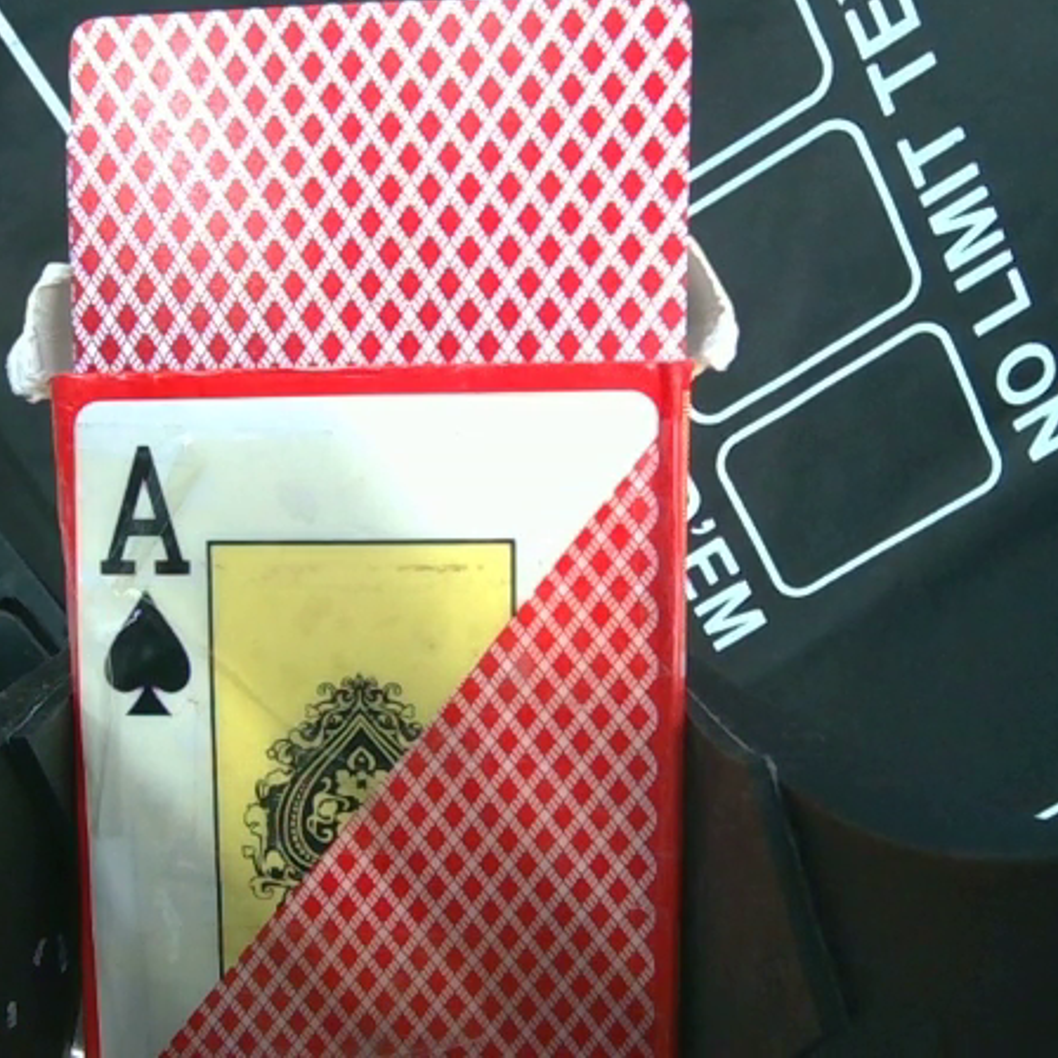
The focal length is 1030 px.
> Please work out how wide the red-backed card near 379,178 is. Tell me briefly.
The red-backed card near 379,178 has a width of 3.6 cm.
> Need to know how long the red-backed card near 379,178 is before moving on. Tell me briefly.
Physically, the red-backed card near 379,178 is about 6.3 cm in length.
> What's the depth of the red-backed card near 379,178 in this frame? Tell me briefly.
The depth of the red-backed card near 379,178 is 10.3 cm.
